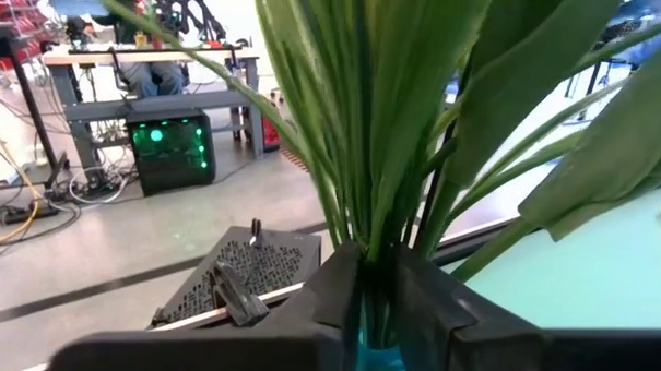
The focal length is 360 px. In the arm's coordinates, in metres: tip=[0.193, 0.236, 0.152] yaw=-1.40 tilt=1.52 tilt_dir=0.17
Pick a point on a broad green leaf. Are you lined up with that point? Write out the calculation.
Broad green leaf: at (628, 154)
Where the gripper would land, going straight down: (372, 259)
Gap right in the image ≈ 0.074 m
Gap up in the image ≈ 0.007 m
Image right, in the arm's axes = (cos(yaw), sin(yaw)) = (cos(-1.40), sin(-1.40)) = (0.170, -0.985)
Image up, in the arm's axes = (-sin(yaw), cos(yaw)) = (0.985, 0.170)
Move = gap right * image right + gap up * image up = 0.074 * (0.170, -0.985) + 0.007 * (0.985, 0.170) = (0.019, -0.072) m
Goal = tip + move = (0.193, 0.236) + (0.019, -0.072) = (0.212, 0.164) m
Distance to move = sqrt(0.019^2 + (-0.072)^2) = 0.074 m
Lined up (within 0.02 m)? 0.074 >= 0.02, so no
